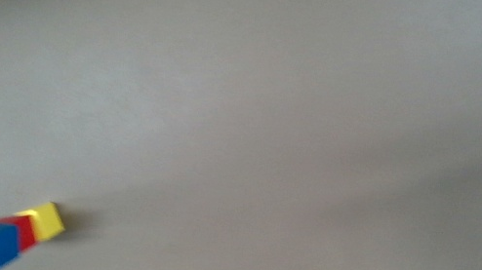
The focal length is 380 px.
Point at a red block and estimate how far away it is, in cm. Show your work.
Location: (21, 222)
Endpoints: (10, 216), (33, 244)
Span in pixels = sqrt((33 - 10)^2 + (244 - 216)^2) = 36 px
Actual span: about 5.2 cm
Depth = focal length * actual span / span in pixels = 380 * 5.2 / 36 = 54.9 cm
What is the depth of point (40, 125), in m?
0.59
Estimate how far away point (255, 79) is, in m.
0.56
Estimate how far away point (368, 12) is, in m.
0.54
